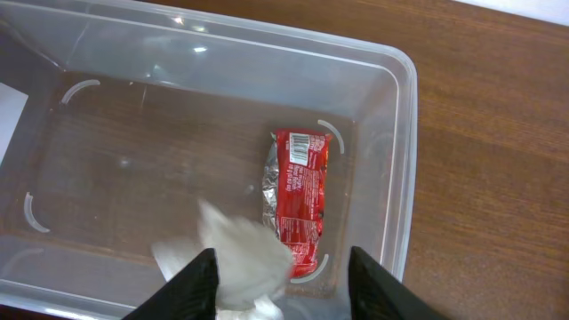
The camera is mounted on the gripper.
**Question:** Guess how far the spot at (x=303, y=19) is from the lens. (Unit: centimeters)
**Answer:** 30.2

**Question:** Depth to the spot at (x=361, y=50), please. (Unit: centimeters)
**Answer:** 18.2

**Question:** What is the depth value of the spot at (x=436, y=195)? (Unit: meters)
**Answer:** 0.264

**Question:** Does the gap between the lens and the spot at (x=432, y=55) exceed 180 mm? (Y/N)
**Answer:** Y.

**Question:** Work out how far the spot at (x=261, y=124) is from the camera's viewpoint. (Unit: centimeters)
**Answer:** 27.6

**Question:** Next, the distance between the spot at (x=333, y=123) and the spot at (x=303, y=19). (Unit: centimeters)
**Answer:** 11.9

